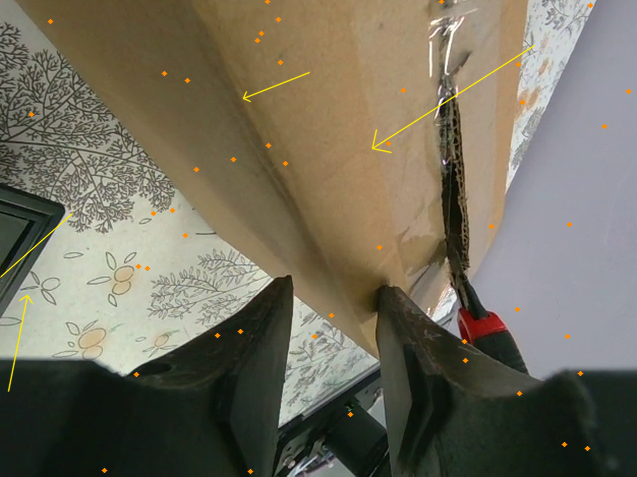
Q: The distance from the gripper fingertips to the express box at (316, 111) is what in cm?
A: 7.9
